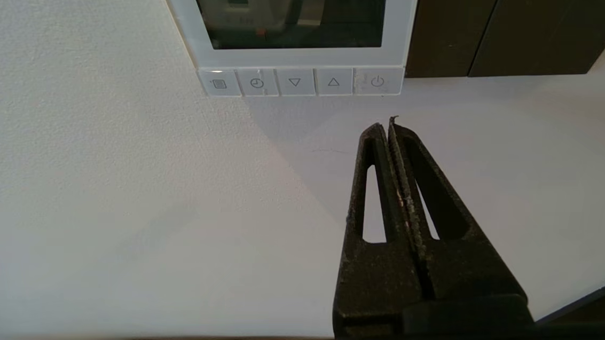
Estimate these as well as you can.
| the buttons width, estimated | 0.6 in |
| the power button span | 0.8 in |
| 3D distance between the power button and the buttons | 1.4 in |
